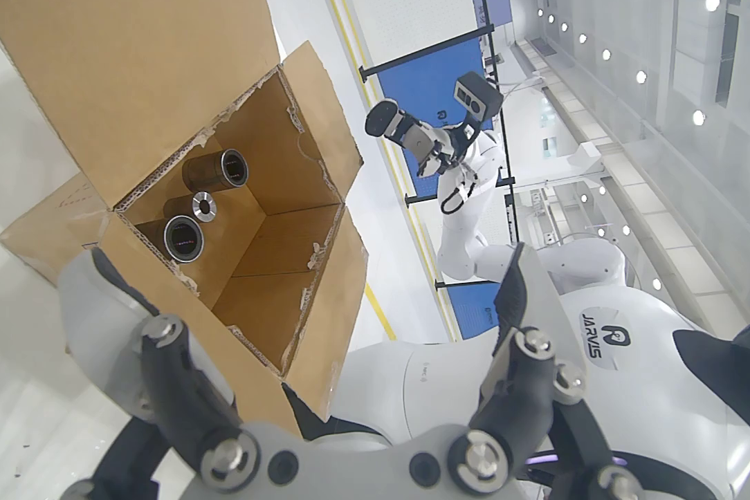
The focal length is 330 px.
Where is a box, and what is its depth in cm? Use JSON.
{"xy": [149, 62], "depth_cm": 21.4}
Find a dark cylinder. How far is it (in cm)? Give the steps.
Location: (198, 205)
Opposite edges: (166, 202), (216, 208)
Apparent span = √((216 - 166)² + (208 - 202)²) = 50 px
Actual span ≈ 6.0 cm
Distance = focal length · actual span / apparent span = 330 · 6.0 / 50 = 39.6 cm
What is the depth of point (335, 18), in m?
2.721
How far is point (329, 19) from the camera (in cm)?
262.1
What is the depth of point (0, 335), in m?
0.251
